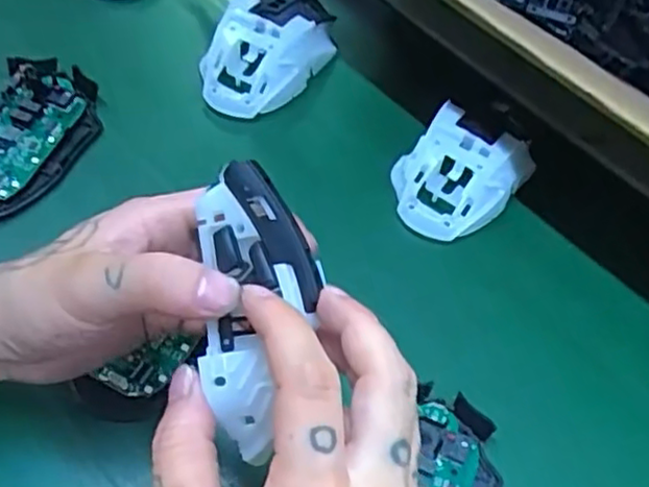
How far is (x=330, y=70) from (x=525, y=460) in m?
0.282

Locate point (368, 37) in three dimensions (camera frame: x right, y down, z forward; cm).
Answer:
(3.1, -14.3, 50.0)

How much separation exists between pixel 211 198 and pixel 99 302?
0.179ft

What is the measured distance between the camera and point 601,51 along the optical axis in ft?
1.305

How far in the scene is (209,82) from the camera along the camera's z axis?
0.460 meters

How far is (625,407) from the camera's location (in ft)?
1.190

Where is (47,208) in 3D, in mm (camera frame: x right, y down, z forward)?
(-158, -20, 410)

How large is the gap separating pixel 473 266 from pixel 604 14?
0.158 metres

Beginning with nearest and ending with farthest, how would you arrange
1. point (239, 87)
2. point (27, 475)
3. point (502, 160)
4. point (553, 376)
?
point (27, 475), point (553, 376), point (502, 160), point (239, 87)

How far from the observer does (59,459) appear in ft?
1.086

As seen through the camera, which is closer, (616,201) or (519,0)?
(519,0)

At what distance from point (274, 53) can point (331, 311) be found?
23.9cm

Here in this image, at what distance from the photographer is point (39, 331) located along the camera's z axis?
26.6 centimetres

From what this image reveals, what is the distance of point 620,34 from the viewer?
1.279 feet

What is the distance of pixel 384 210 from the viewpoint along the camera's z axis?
420 millimetres

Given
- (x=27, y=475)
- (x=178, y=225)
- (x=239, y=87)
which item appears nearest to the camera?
(x=178, y=225)

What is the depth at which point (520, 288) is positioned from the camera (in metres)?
0.399

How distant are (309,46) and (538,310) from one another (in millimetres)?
224

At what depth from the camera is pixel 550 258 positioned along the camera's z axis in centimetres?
41.1

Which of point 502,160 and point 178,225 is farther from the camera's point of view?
point 502,160

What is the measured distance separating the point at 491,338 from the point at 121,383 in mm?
193

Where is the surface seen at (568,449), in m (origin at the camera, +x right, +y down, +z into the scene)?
(0.122, 0.104, 0.351)

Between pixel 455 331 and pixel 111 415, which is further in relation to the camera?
pixel 455 331
